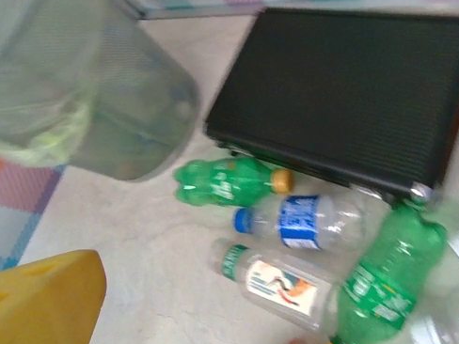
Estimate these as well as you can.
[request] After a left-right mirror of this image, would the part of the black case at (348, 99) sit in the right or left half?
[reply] left
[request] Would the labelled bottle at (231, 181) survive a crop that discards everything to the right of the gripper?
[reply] yes
